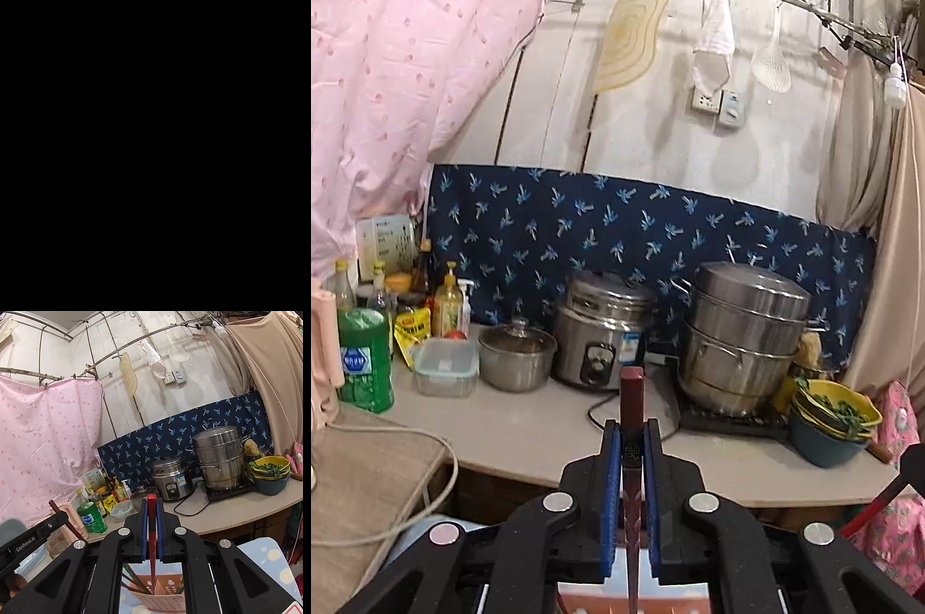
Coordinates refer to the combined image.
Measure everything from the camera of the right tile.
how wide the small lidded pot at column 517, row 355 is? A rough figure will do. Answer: approximately 19 centimetres
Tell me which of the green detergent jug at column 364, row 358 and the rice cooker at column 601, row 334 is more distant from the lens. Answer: the rice cooker
